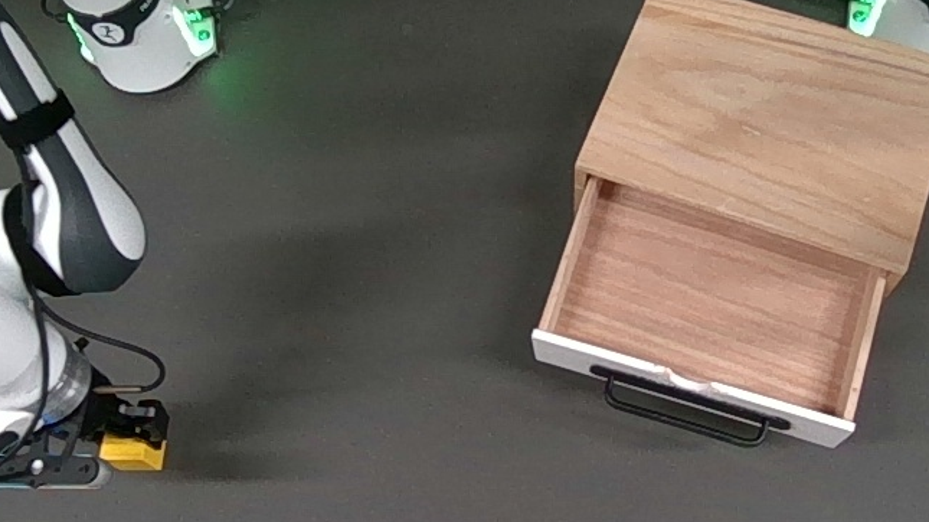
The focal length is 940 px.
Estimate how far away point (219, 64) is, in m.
1.277
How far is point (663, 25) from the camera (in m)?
1.011
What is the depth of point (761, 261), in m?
1.002
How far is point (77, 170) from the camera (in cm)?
74.9
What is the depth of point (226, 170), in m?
1.218
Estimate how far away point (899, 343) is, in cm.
109.7
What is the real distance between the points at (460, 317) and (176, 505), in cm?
39.0
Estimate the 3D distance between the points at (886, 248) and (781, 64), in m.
0.230
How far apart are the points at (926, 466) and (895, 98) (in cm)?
40.0
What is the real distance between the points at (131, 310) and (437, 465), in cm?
43.0
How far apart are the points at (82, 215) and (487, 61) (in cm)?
64.7
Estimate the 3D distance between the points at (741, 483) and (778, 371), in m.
0.152
